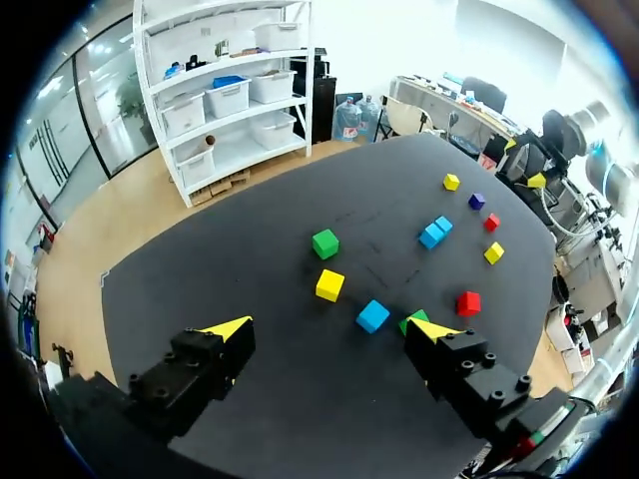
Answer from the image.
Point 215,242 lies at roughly 331mm from the camera.
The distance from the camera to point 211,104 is 969mm.
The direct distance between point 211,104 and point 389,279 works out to 1434mm.
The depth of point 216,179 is 1341mm.
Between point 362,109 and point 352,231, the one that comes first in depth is point 352,231.
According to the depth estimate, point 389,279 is 318mm from the camera.
